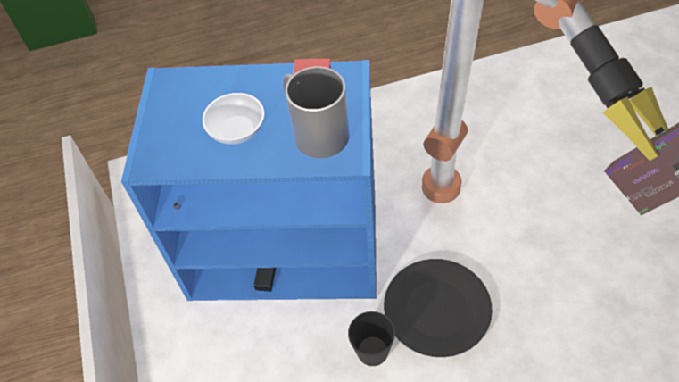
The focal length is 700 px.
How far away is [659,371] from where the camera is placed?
1.309 metres

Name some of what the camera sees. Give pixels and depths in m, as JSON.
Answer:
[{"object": "cup", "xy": [371, 337], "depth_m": 1.379}, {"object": "box", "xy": [674, 164], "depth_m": 1.116}, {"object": "mug", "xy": [318, 124], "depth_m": 1.034}, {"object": "bowl", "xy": [233, 118], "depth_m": 1.157}]

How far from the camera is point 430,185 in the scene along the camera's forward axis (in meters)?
1.537

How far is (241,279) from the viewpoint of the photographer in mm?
1462

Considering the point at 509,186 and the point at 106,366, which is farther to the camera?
the point at 509,186

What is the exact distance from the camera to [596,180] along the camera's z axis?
5.110 ft

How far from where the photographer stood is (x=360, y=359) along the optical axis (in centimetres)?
134.1

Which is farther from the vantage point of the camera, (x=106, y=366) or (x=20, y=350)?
(x=20, y=350)

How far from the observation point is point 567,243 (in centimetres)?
147.4

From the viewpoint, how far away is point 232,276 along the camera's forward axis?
146.8 centimetres

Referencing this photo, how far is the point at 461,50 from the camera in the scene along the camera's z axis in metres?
1.182

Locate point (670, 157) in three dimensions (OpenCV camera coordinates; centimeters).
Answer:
(52.4, -5.3, 111.5)

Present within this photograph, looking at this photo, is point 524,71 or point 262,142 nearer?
point 262,142

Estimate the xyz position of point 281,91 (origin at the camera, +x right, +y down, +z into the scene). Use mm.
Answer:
(-98, -169, 1189)

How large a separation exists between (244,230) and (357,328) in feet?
0.946

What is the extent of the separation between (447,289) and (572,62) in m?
0.718

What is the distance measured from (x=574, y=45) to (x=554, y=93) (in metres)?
0.548

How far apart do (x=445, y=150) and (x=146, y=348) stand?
71.5cm
